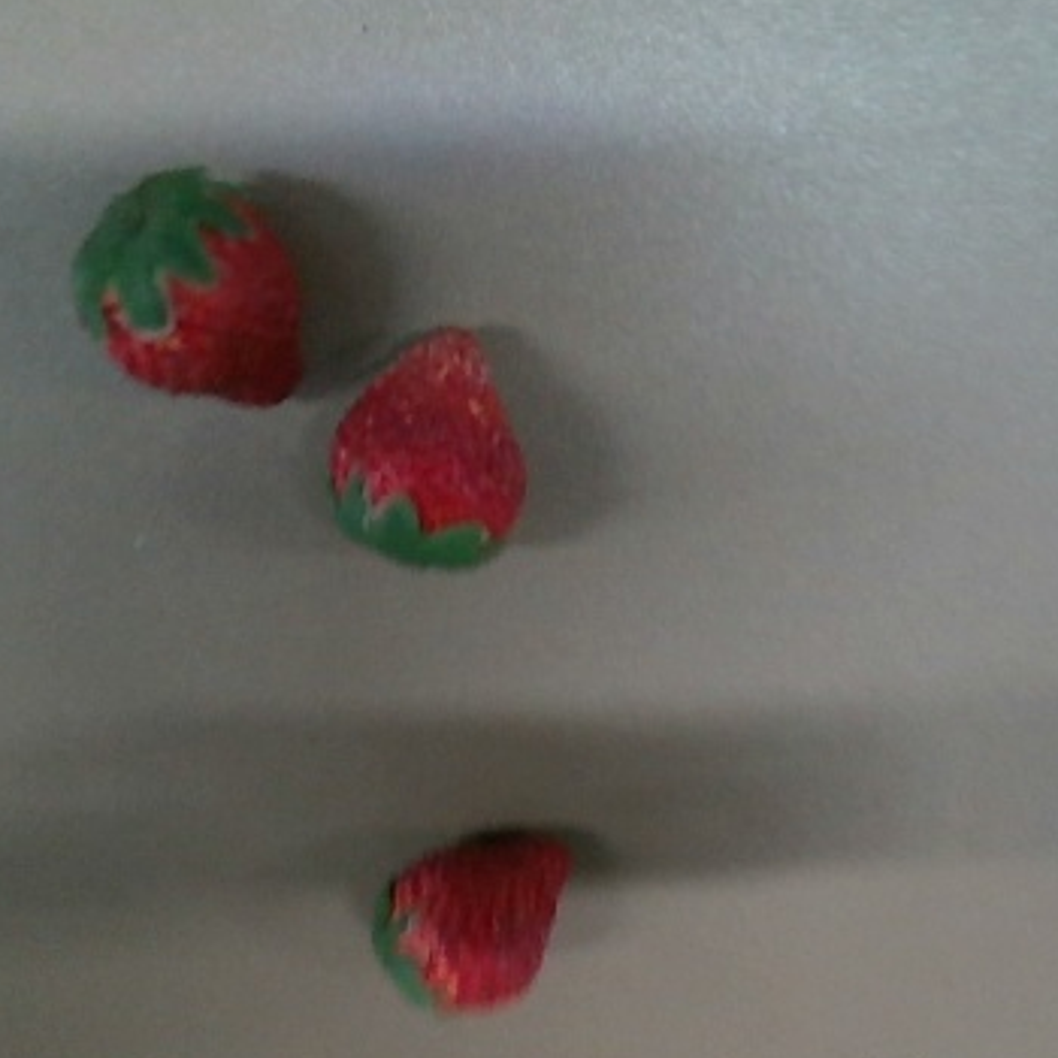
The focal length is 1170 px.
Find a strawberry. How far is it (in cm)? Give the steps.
Position in the image: (185, 279)
Edges: (74, 287), (297, 287)
Apparent size = 297 - 74 = 223 px
Real size ≈ 3.1 cm
Depth = focal length * real size / apparent size = 1170 * 3.1 / 223 = 16.3 cm
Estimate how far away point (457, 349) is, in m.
0.180
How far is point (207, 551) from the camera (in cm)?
20.5
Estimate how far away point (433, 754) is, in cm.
22.0
